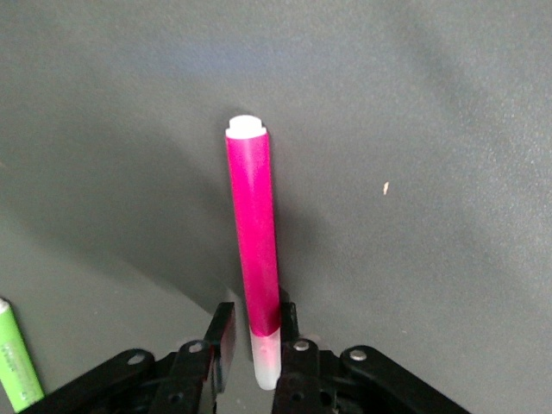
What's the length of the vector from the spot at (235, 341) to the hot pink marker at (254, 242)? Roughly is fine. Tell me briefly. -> Best guess: 7 cm.
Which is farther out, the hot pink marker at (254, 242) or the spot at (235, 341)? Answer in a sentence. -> The farther one is the spot at (235, 341).
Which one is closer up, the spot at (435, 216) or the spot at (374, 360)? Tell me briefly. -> The spot at (374, 360), it seems.
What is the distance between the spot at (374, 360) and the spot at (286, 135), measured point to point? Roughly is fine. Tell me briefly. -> 8 cm
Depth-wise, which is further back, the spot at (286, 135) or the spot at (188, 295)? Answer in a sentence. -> The spot at (188, 295) is deeper.
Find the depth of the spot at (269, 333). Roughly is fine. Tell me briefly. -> About 15 cm.
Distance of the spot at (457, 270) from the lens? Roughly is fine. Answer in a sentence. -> That's 14 cm.
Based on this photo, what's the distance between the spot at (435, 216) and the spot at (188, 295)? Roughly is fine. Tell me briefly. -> Straight line: 12 cm.
